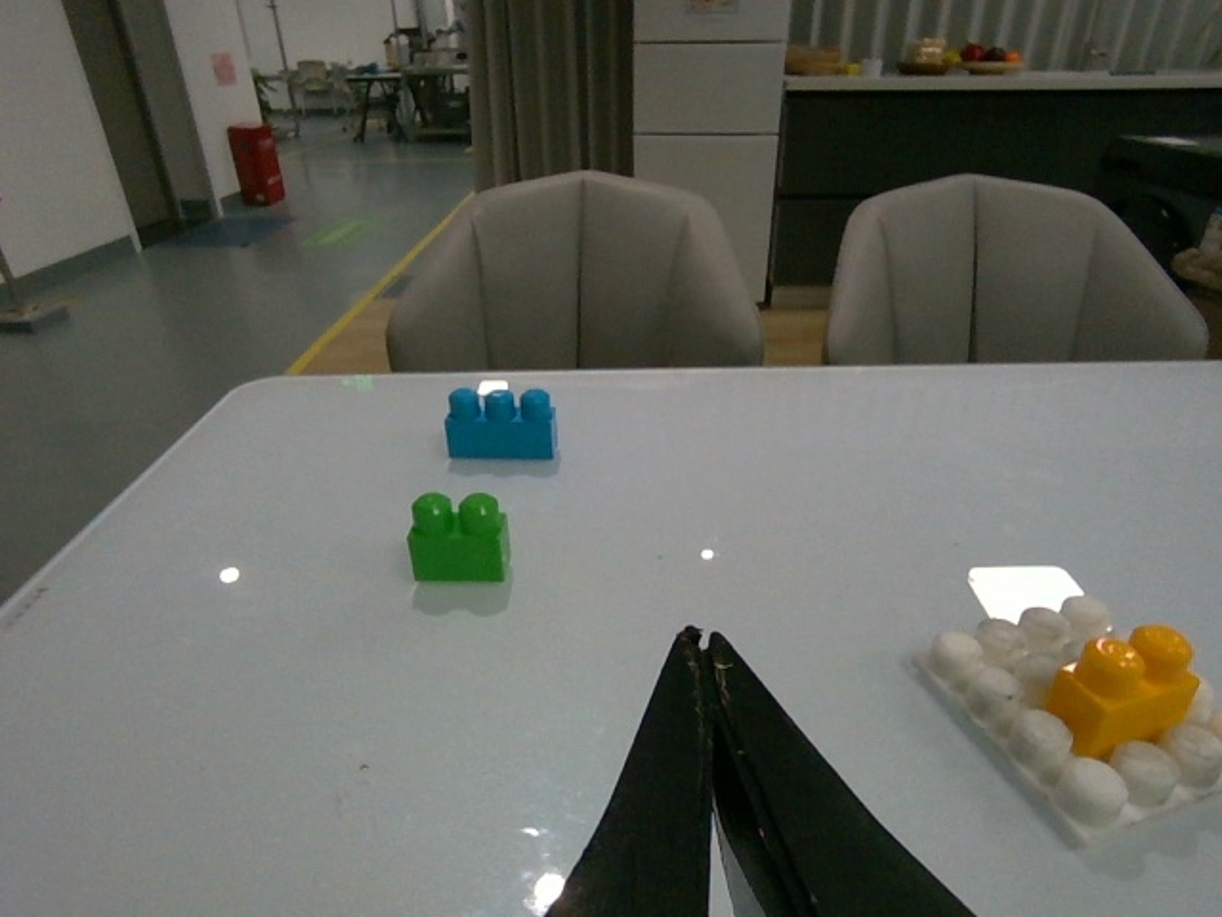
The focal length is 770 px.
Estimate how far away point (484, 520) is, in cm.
52.2
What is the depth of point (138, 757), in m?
0.42
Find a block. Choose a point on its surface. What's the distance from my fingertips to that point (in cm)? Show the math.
Where the fingertips would meet: pixel (677, 630), depth ≈ 10.2 cm
Block: pixel (493, 428), depth ≈ 68.6 cm
Forward = object depth - fingertip depth = 68.6 - 10.2 = 58.4 cm
Right of the fingertips ≈ -11.4 cm
Down from the fingertips ≈ -5.8 cm
Total distance = √(forward² + right² + down²) = √(58.4² + (-11.4)² + (-5.8)²) = 59.8 cm
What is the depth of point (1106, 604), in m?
0.51
